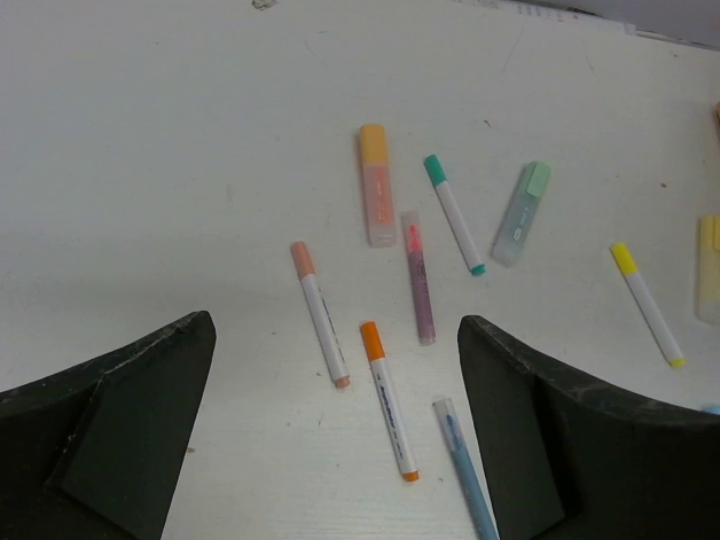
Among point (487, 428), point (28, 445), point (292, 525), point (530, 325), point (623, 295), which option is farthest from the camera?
point (623, 295)

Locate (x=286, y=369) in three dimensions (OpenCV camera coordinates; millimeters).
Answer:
(-57, 77, 345)

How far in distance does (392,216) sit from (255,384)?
183 millimetres

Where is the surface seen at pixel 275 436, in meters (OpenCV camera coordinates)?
(-0.062, 0.122, 0.327)

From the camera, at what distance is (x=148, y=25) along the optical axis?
0.430 meters

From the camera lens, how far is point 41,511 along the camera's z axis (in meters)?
0.070

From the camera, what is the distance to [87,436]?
0.260 feet

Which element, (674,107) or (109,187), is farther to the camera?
(674,107)

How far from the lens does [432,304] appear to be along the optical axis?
0.388 metres

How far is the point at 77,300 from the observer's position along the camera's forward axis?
331mm

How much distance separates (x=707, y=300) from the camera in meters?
0.438

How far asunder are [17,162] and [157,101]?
0.407ft

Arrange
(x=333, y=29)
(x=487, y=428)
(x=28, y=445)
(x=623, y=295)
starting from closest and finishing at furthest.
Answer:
(x=28, y=445) → (x=487, y=428) → (x=623, y=295) → (x=333, y=29)

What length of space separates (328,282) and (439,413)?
0.451ft

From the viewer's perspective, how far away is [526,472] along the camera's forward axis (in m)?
0.093

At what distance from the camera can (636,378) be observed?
1.320ft

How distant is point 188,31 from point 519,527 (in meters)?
0.491

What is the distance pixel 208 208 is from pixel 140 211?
0.177 ft

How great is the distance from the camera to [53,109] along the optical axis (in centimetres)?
38.0

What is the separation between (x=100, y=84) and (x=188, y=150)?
0.341 feet

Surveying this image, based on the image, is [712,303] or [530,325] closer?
[530,325]

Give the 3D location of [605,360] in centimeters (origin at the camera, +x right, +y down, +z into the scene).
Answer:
(21.9, 8.1, 40.3)
